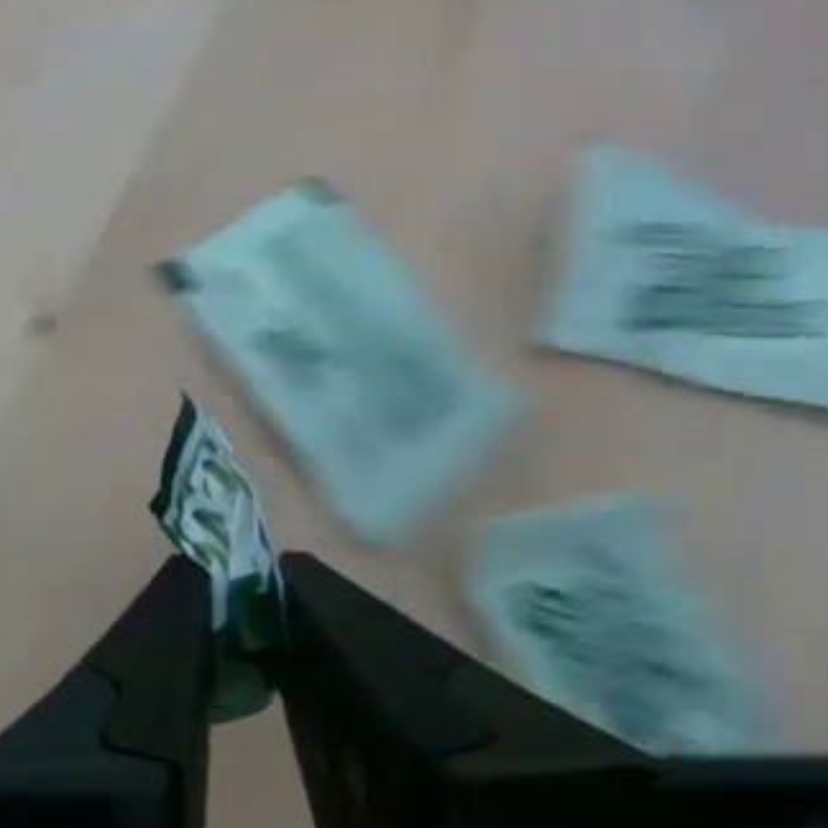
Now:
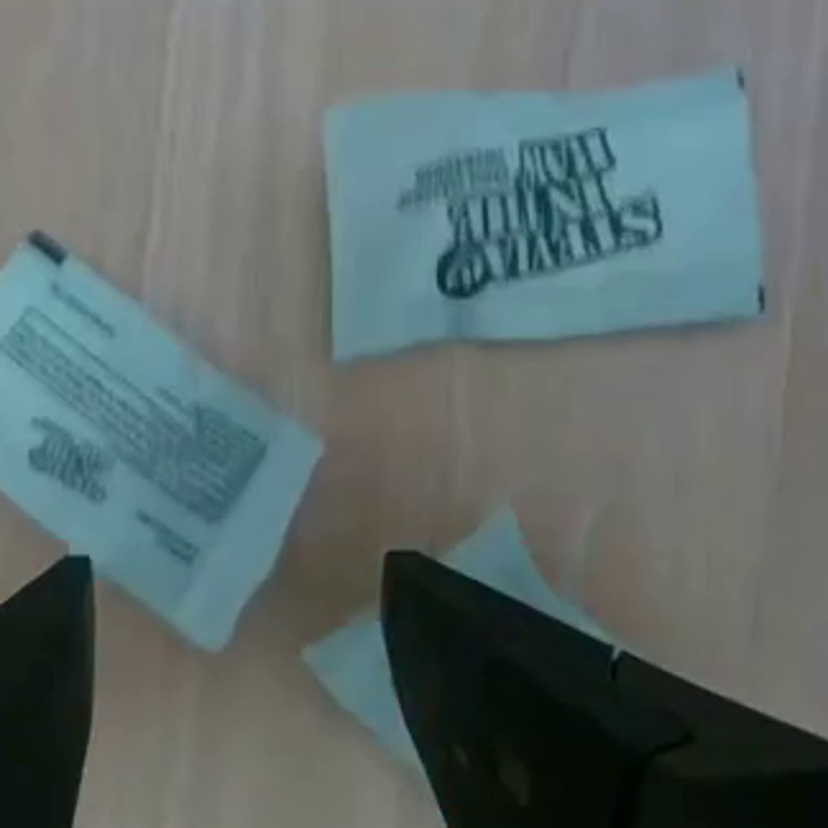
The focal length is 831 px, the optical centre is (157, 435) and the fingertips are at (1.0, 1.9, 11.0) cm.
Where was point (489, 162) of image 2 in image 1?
[701, 233]
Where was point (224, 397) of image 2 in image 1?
[439, 346]
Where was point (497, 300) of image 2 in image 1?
[680, 339]
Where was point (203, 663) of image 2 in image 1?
[358, 553]
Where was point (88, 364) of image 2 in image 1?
[333, 282]
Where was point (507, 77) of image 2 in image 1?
[717, 190]
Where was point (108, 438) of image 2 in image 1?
[336, 342]
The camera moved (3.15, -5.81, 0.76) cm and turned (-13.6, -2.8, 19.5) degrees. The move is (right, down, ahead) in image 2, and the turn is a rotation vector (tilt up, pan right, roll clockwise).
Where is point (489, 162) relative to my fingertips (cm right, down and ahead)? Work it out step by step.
Same point in image 1: (701, 233)
Lens distortion: small
Without the rotation = (701, 233) rotated by (13.6, 2.8, -19.5) degrees = (681, -216)
Disparity in y = -216 - 162 = -378 px
Pixels from centre = -216 - 435 = -651 px
Depth = (focal length × move down - pixels from centre × move ahead) / disparity = (831 × (-5.81) - (-651) × 0.76) / (-378) = (-4828.11 - (-494.76)) / (-378) = -4333.35 / (-378) = 11.5 cm
Right of the camera = (x - centre x) × depth / focal length = (489 - 157) × 11.5 / 831 = 4.6 cm
Down from the camera = (y - centre y) × depth / focal length = (162 - 435) × 11.5 / 831 = -3.8 cm
Offset = (right, down, depth) - fingertips = (4.6, -3.8, 11.5) - (1.0, 1.9, 11.0) = (3.6, -5.7, 0.5) cm
Is that point where the fingertips would close? no
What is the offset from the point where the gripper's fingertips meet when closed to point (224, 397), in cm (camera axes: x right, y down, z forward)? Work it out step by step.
Same point in image 1: (439, 346)
Lens distortion: small
Without the rotation = (439, 346) rotated by (13.6, 2.8, -19.5) degrees = (421, 30)
Disparity in y = 30 - 397 = -367 px
Pixels from centre = 30 - 435 = -405 px
Depth = (focal length × move down - pixels from centre × move ahead) / disparity = (831 × (-5.81) - (-405) × 0.76) / (-367) = (-4828.11 - (-307.8)) / (-367) = -4520.31 / (-367) = 12.3 cm
Right of the camera = (x - centre x) × depth / focal length = (224 - 157) × 12.3 / 831 = 1.0 cm
Down from the camera = (y - centre y) × depth / focal length = (397 - 435) × 12.3 / 831 = -0.6 cm
Offset = (right, down, depth) - fingertips = (1.0, -0.6, 12.3) - (1.0, 1.9, 11.0) = (0.0, -2.5, 1.3) cm
Is that point where the fingertips would close? no
